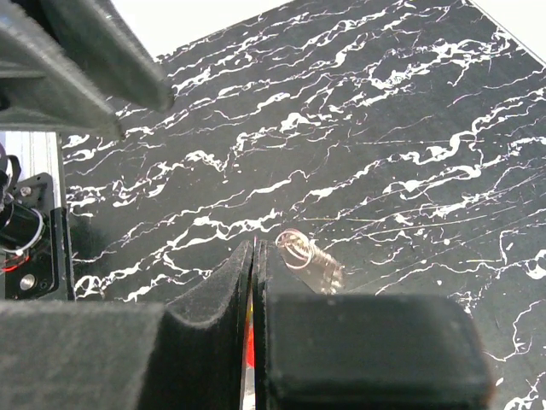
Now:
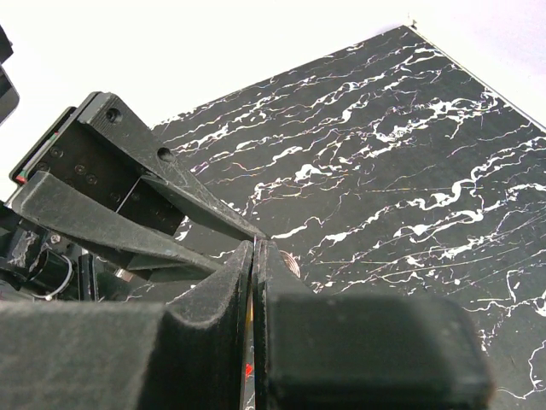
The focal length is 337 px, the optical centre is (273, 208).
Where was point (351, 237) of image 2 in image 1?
[337, 192]
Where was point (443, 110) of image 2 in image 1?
[447, 53]
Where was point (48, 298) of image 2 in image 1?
[18, 253]
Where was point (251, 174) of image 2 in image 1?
[233, 123]
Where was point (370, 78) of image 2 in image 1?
[369, 15]
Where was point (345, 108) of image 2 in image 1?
[340, 50]
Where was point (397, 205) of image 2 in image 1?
[389, 159]
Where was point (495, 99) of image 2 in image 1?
[507, 41]
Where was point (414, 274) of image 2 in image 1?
[401, 233]
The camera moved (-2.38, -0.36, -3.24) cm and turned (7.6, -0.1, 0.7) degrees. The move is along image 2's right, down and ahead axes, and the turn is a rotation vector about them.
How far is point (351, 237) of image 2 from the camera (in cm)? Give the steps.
Match in image 1: (337, 192)
Lens distortion: small
With the camera's turn undone = (337, 192) rotated by (-7.6, 0.1, -0.7) degrees = (338, 236)
Parallax in x = 338 − 351 = -13 px
Pixels from centre = 338 − 273 = 65 px
Depth = (focal length × move right − pixels from centre × move ahead) ÷ parallax = (337 × (-2.38) − 65 × (-3.24)) ÷ (-13) = (-802.06 − (-210.6)) ÷ (-13) = -591.46 ÷ (-13) = 45.5 cm
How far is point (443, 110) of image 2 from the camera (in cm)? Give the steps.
Match in image 1: (447, 53)
Lens distortion: small
With the camera's turn undone = (447, 53) rotated by (-7.6, 0.1, -0.7) degrees = (437, 102)
Parallax in y = 102 − 110 = -8 px, too small to triangulate
Depth ≈ 55.4 cm
